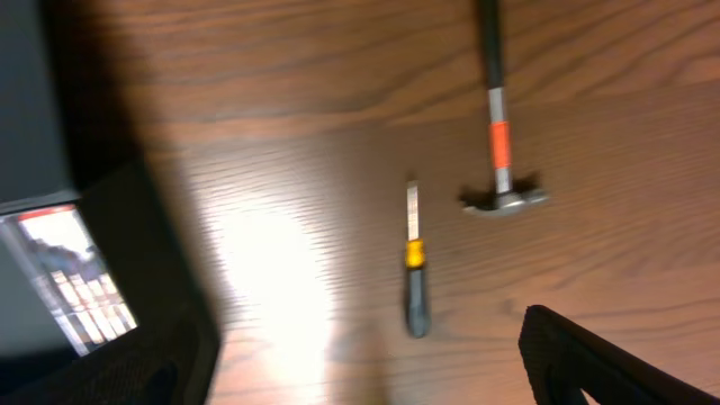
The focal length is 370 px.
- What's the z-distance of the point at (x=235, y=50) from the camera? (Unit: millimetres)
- Roughly 231 mm.
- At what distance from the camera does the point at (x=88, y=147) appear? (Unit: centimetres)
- Roughly 24.4 cm.
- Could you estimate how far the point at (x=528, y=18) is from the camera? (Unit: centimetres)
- Roughly 24.4 cm.
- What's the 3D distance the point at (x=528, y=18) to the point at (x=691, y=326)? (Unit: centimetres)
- Roughly 38.2 cm.
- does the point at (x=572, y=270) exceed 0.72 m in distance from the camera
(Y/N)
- N.
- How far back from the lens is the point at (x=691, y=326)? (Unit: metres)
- Roughly 0.387 m.
